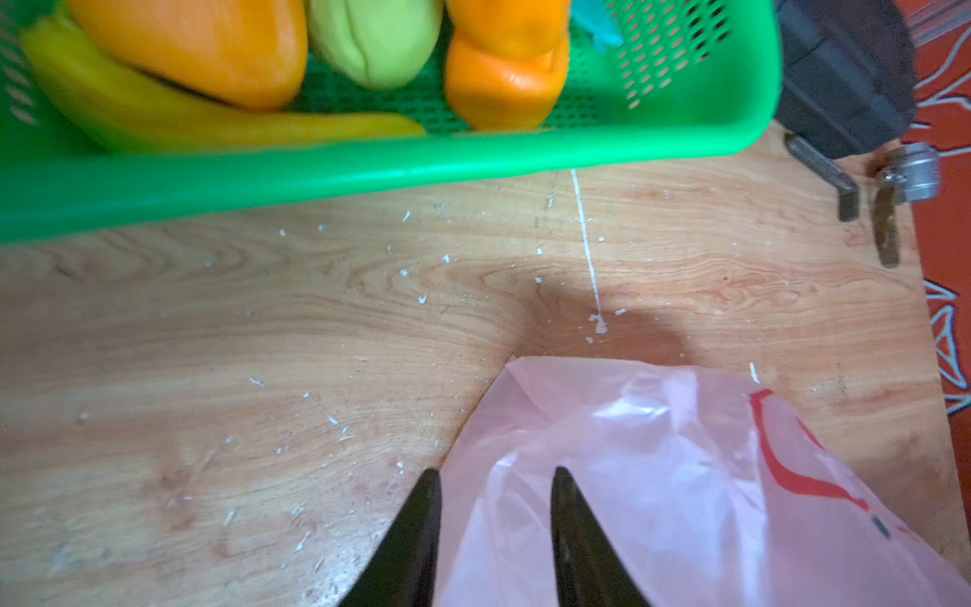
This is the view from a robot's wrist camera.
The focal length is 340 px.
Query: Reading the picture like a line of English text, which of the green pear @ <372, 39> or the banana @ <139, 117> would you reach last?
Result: the green pear
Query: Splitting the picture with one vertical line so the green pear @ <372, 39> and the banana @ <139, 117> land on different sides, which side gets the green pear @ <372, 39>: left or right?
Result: right
